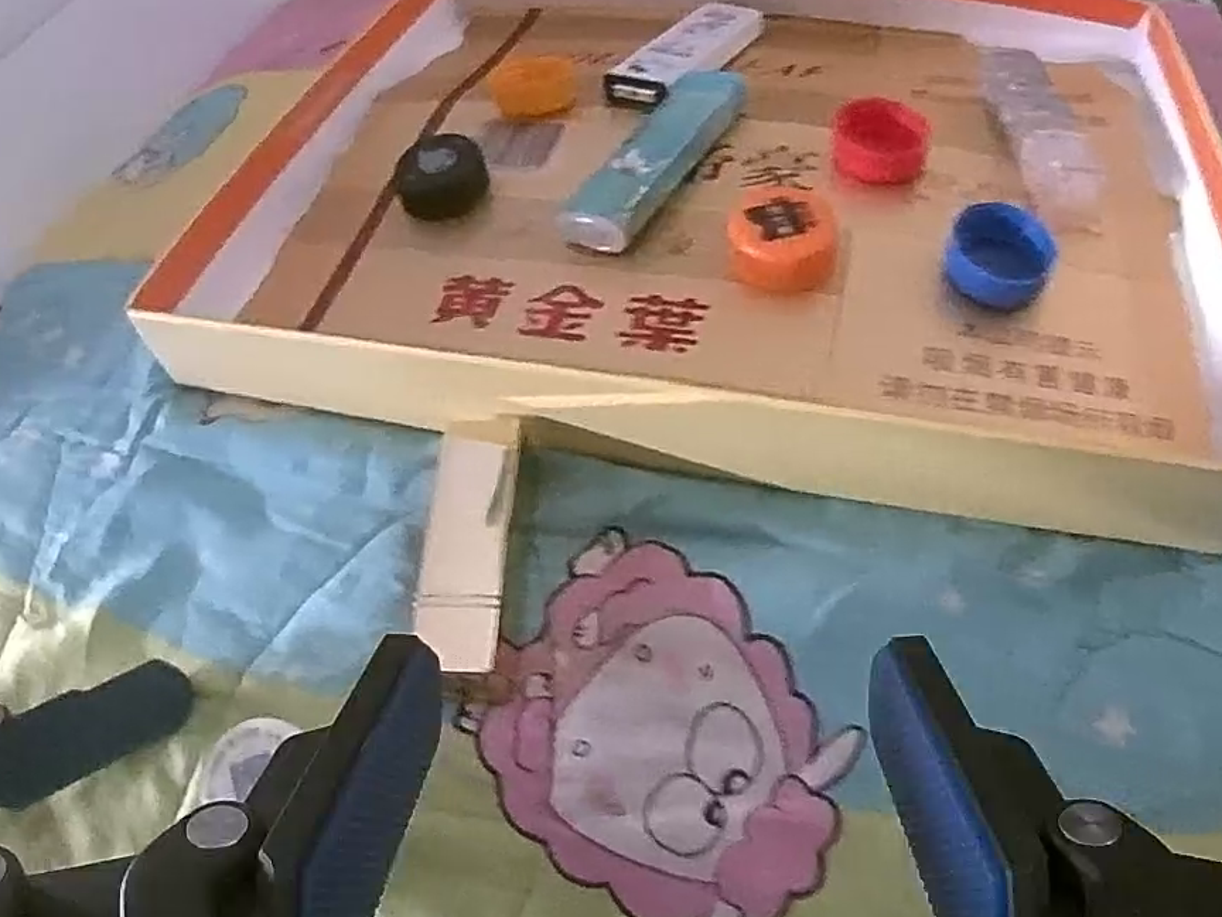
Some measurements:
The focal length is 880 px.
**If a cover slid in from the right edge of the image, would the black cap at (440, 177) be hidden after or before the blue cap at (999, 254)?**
After.

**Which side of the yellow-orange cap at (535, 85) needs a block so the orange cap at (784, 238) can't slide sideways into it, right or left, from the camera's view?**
Right.

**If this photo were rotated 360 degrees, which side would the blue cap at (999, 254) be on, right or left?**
Right.

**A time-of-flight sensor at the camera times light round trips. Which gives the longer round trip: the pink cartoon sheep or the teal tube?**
The teal tube.

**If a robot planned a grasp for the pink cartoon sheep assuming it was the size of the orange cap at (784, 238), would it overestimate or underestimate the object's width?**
Underestimate.

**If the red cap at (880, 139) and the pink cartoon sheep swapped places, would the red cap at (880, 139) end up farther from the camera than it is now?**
No.

